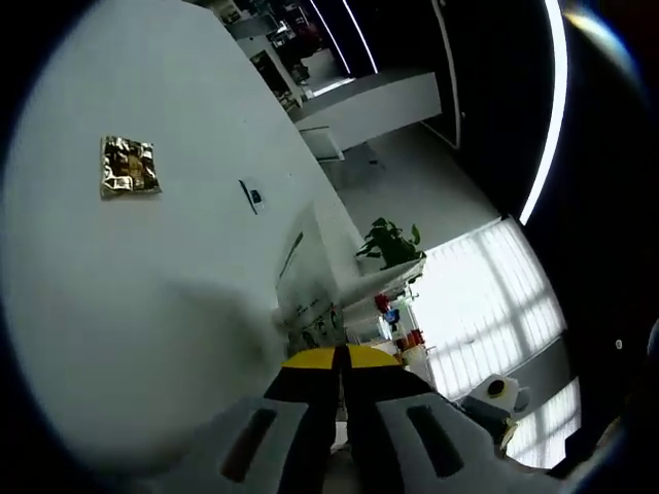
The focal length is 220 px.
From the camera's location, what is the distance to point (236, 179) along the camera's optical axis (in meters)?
0.296

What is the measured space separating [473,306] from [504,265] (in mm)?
663

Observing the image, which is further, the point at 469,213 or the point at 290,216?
the point at 469,213

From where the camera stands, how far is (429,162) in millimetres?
3058

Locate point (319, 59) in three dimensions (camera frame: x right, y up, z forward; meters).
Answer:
(-0.352, 4.676, 3.930)

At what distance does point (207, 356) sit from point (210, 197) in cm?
17.8

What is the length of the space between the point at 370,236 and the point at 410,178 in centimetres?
234.5

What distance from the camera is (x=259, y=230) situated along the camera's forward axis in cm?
31.1

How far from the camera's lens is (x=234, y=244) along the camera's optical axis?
241 millimetres

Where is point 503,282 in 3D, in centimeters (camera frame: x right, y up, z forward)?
(198.5, -42.9, 195.4)

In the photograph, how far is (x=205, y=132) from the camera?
24.7cm

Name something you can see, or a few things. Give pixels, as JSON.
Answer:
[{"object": "gold sachet", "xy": [129, 167]}]

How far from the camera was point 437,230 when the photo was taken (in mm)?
2567

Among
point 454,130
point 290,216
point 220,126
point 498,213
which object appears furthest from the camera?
point 454,130

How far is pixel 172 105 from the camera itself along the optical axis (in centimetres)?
18.0

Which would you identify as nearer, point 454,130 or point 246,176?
point 246,176

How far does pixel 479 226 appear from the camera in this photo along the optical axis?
2.356 m

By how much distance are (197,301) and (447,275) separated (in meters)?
2.625
